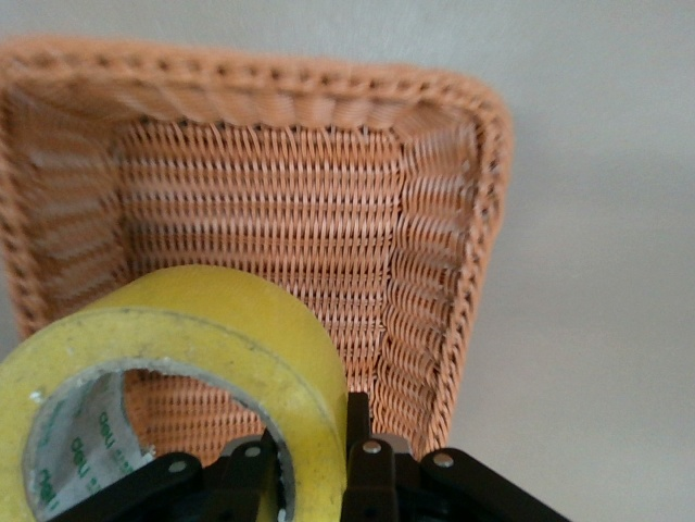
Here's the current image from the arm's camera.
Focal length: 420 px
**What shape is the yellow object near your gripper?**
It is a ring, like a short hollow cylinder.

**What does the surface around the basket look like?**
It is a plain, smooth-looking grey surface.

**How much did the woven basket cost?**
I can't tell the basket's price from this photo.

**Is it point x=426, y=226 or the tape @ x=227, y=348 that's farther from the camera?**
Point x=426, y=226

